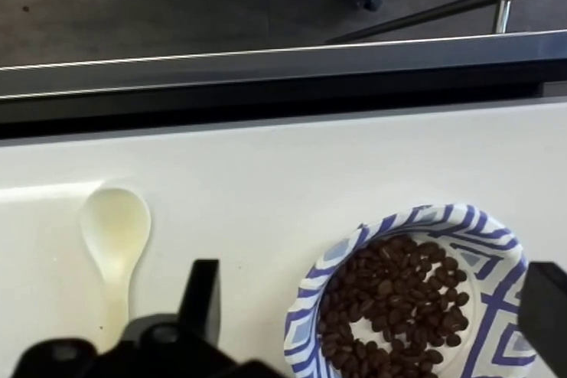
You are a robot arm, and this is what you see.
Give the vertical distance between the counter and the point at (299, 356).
Measured up from the counter, the point at (299, 356) is at 3.3 cm.
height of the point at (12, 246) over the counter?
Measured up from the counter, the point at (12, 246) is at 0.0 cm.
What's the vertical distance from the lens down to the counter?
The lens's height over the counter is 31.1 cm.
